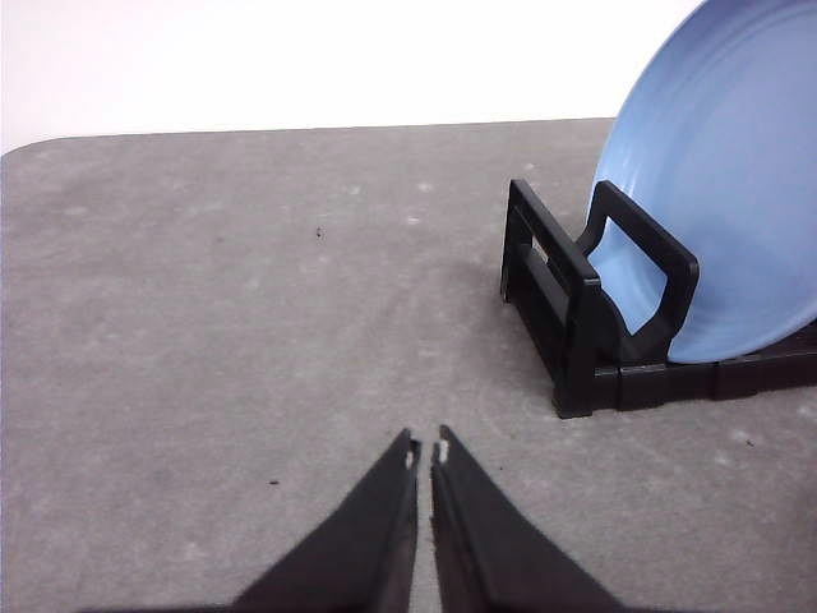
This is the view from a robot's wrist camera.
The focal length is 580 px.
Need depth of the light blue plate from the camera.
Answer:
321mm
